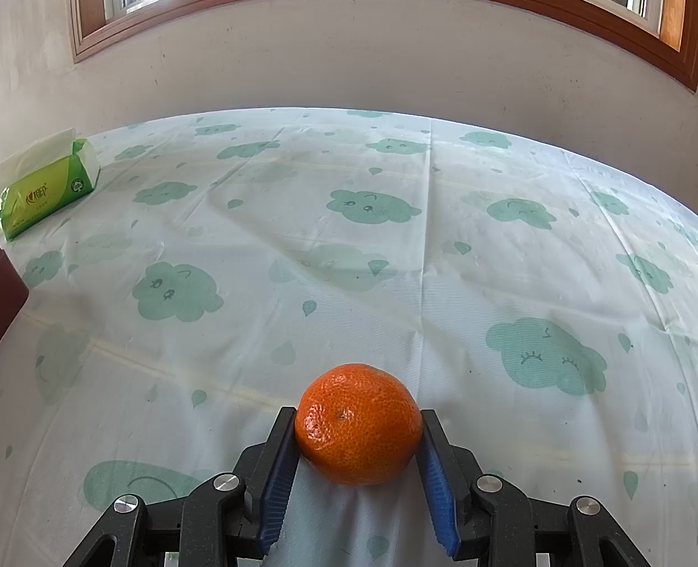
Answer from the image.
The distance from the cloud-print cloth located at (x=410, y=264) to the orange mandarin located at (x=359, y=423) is 116 mm.
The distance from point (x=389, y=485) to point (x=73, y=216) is 366 mm.
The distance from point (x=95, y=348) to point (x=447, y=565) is 193 mm.
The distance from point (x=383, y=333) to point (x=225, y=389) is 74 mm.
